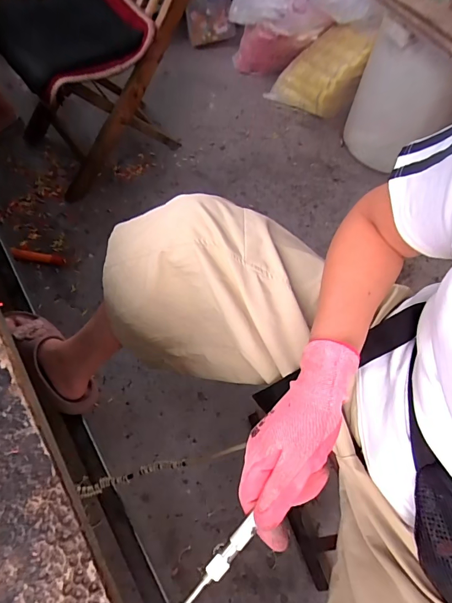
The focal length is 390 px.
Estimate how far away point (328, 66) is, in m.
1.281
